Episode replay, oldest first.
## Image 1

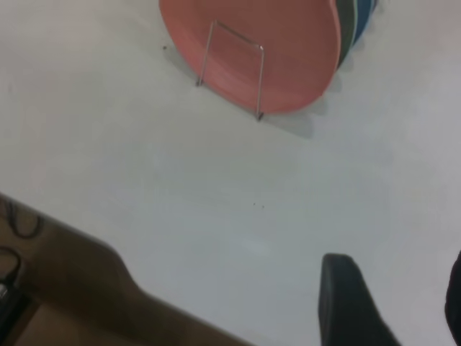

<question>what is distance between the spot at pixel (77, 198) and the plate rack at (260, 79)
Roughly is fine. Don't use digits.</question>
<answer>two hundred twenty-nine millimetres</answer>
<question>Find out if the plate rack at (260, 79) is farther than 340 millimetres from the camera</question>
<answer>yes</answer>
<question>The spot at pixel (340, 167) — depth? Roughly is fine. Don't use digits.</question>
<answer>four hundred eighty-two millimetres</answer>
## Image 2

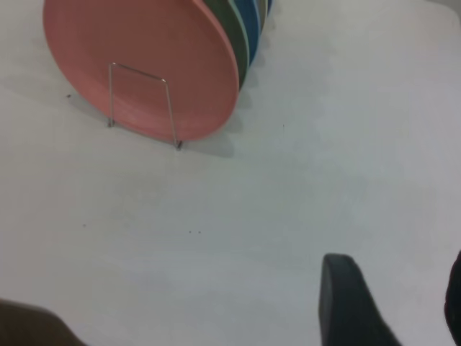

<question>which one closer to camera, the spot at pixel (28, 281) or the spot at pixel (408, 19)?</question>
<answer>the spot at pixel (28, 281)</answer>
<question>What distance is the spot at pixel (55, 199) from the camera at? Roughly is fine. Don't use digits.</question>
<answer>four hundred fifty-eight millimetres</answer>
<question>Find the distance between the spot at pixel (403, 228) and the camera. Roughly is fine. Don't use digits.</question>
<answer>four hundred eighty-three millimetres</answer>
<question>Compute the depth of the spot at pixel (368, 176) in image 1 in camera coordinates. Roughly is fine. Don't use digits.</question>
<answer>four hundred eighty millimetres</answer>
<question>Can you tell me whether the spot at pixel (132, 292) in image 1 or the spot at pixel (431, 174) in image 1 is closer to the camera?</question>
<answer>the spot at pixel (132, 292) in image 1</answer>
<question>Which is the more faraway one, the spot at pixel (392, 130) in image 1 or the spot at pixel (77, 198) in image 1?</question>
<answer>the spot at pixel (392, 130) in image 1</answer>
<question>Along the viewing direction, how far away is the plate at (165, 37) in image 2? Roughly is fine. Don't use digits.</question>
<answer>four hundred fourteen millimetres</answer>
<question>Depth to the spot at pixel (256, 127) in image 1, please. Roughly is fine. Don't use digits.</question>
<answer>four hundred ninety-six millimetres</answer>
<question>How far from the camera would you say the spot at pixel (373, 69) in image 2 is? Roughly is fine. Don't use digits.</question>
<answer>six hundred seven millimetres</answer>
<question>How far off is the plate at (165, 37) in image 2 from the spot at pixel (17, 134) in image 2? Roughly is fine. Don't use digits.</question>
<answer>two hundred ten millimetres</answer>
